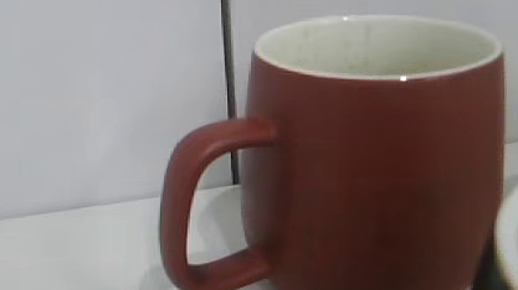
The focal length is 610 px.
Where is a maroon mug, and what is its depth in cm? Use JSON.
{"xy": [377, 164], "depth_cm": 17.3}
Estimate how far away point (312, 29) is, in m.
0.226
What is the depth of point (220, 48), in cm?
26.9
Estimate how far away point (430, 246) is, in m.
0.184
